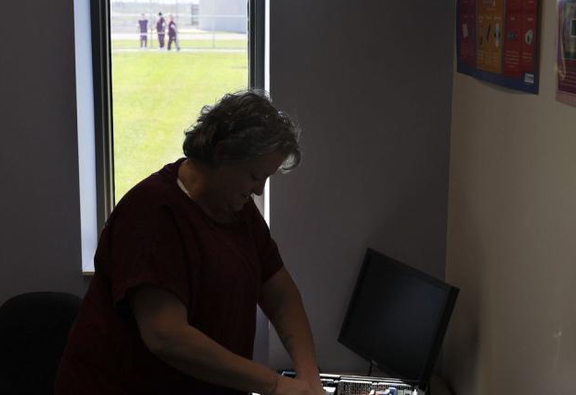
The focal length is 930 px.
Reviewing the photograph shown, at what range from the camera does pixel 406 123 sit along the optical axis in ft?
9.14

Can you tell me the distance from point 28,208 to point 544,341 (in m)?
1.64

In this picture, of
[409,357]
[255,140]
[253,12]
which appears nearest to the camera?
[255,140]

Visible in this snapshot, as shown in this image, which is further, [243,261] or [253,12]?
[253,12]

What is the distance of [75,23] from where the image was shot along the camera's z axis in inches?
109

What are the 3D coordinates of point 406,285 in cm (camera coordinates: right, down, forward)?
(32, 24, 253)

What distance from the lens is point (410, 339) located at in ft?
8.05

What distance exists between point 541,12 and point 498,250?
0.63 metres

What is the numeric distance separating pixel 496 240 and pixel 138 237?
951 millimetres

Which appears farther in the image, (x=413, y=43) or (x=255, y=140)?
(x=413, y=43)

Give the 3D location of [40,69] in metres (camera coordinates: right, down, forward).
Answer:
(-0.74, -0.38, 2.76)

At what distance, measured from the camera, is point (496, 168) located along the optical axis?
2.29m

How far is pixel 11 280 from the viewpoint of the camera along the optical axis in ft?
9.46

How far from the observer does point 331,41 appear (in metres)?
2.73

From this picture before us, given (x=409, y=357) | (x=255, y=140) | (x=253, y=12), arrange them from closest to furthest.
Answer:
(x=255, y=140)
(x=409, y=357)
(x=253, y=12)

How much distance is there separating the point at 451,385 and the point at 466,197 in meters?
0.59

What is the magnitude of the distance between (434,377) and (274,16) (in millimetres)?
1204

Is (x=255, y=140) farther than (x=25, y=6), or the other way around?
(x=25, y=6)

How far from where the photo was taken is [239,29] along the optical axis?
3001mm

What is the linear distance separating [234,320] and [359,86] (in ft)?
3.50

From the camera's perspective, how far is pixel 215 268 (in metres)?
1.86

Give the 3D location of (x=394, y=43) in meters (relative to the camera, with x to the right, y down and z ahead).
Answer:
(0.31, -0.45, 2.75)

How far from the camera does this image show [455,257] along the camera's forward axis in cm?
274
